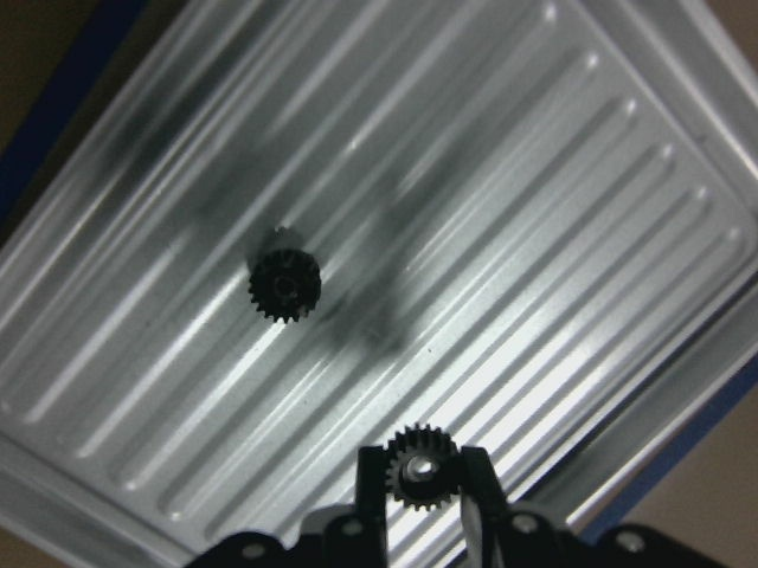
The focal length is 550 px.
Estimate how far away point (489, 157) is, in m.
0.170
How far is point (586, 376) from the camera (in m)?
0.194
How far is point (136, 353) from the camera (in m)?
0.176
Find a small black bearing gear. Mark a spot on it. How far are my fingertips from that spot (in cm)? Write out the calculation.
Where the fingertips would meet: at (421, 482), depth ~ 16.0 cm
Small black bearing gear: at (286, 281), depth ~ 16.5 cm
Forward = object depth - fingertip depth = 16.5 - 16.0 = 0.5 cm
Right of the fingertips ~ -4.0 cm
Down from the fingertips ~ -5.9 cm
Distance = sqrt(forward**2 + right**2 + down**2) = sqrt(0.5**2 + (-4.0)**2 + (-5.9)**2) = 7.1 cm
